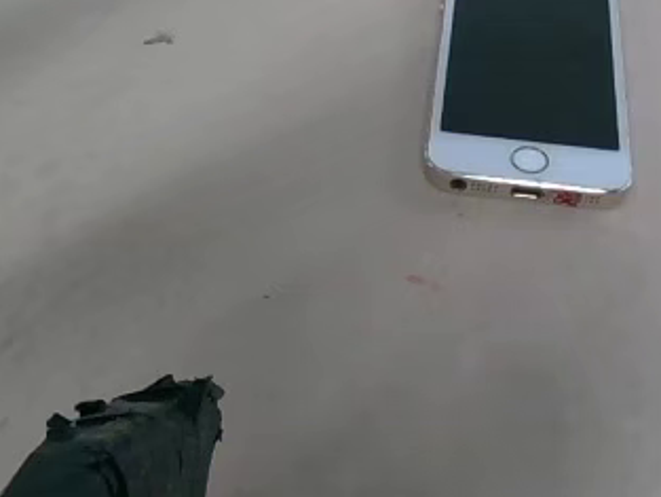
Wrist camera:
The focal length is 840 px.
Say whether point (303, 271) sits closer to the lens than point (123, 432) does.
[a] Yes
[b] No
b
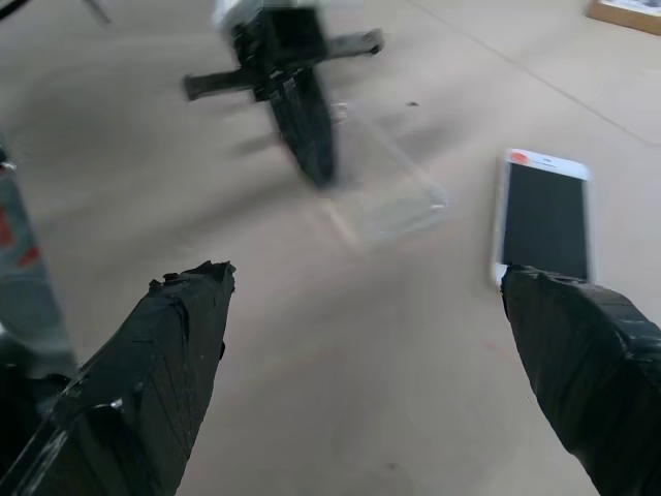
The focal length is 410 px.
Say whether point (573, 229) sits closer to the lens than point (469, 154) does.
[a] No
[b] Yes
b
